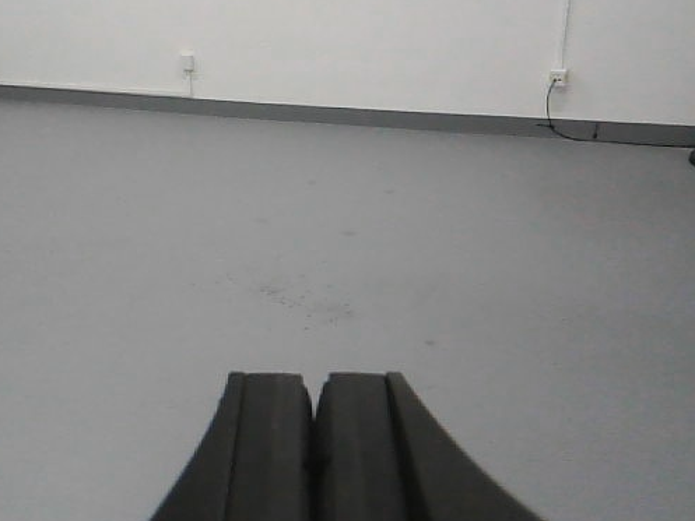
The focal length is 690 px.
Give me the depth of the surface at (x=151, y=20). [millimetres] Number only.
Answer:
3909
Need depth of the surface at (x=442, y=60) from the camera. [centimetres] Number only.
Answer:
348.6
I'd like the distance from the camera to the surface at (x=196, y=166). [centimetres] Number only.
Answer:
315.7
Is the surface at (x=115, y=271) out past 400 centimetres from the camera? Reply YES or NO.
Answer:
NO
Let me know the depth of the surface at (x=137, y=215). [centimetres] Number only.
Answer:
263.0
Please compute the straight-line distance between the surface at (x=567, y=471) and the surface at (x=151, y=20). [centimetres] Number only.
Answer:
346.1
